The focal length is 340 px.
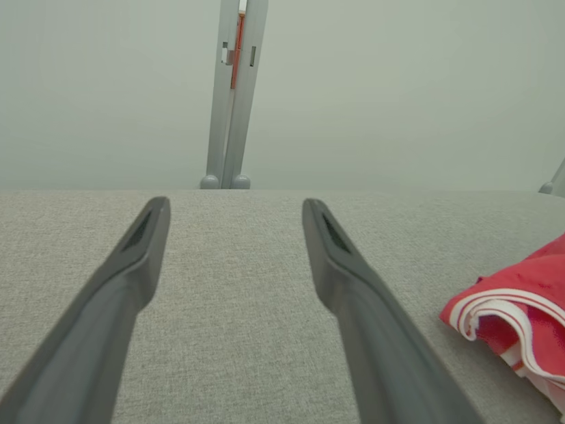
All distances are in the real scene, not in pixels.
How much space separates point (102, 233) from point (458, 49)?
0.783 meters

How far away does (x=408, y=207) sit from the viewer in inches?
17.19

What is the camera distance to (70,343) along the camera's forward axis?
0.056m

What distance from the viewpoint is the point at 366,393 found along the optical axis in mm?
69

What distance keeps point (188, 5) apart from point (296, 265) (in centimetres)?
47.2

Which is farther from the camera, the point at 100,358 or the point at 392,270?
the point at 392,270

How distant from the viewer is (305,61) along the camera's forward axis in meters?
0.633

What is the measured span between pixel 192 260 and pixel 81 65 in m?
0.448

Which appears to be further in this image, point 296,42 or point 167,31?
point 296,42

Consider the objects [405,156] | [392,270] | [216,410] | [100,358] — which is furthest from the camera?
[405,156]

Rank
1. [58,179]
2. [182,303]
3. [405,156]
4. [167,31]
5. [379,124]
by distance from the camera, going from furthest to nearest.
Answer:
[405,156]
[379,124]
[58,179]
[167,31]
[182,303]

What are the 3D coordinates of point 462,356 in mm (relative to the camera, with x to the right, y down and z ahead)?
(117, 94, 244)

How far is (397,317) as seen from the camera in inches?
2.88

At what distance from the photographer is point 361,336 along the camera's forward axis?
0.236 feet

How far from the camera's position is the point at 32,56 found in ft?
1.513

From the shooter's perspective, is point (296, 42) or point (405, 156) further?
point (405, 156)

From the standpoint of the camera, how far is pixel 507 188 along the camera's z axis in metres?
1.044

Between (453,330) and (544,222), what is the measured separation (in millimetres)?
316

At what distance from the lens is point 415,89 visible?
0.751 m

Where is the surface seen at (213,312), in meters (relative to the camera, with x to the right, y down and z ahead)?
(-0.046, 0.068, 0.225)

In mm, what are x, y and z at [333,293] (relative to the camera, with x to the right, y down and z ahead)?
(12, 19, 85)

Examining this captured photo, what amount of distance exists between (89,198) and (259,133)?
16.64 inches

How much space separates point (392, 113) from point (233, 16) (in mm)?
402
